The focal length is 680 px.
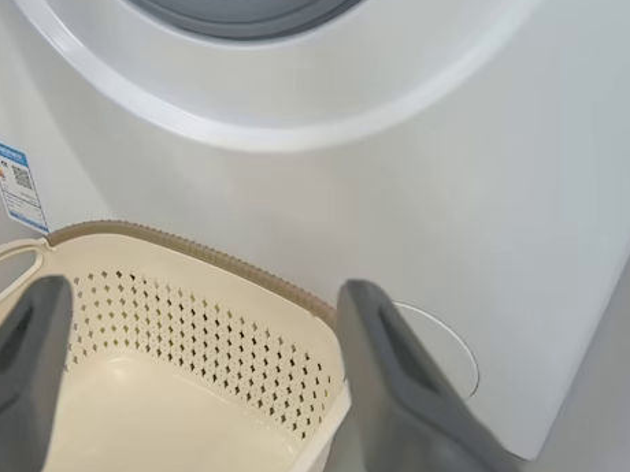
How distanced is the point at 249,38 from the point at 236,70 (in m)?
0.03

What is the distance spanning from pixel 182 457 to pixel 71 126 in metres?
0.29

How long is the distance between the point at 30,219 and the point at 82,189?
126 mm

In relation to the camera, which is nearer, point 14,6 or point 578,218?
point 578,218

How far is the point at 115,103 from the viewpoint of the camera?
51.0 centimetres

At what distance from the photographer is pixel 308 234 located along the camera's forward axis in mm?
495

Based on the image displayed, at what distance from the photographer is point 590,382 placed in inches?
24.47

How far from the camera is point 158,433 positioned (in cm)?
55.2

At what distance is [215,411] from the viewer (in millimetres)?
571

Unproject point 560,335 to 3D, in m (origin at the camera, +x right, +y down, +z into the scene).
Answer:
(0.144, 0.058, 0.445)

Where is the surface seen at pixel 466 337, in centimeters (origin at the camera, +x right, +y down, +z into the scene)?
(9.7, 6.6, 48.2)

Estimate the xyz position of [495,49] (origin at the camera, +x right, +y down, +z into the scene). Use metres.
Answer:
(0.089, -0.095, 0.357)

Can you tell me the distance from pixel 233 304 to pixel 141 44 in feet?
0.70

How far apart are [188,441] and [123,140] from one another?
0.25m

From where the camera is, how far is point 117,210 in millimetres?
598

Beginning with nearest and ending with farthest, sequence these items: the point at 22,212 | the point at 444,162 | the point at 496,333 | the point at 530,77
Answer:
the point at 530,77, the point at 444,162, the point at 496,333, the point at 22,212

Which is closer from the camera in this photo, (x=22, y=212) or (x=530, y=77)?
(x=530, y=77)

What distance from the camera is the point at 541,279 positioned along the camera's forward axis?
42.7 cm

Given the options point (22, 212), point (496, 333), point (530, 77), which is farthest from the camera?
point (22, 212)

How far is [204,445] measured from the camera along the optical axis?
547mm

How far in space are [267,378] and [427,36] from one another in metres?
0.29

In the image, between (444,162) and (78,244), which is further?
(78,244)

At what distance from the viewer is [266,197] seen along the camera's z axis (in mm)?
495
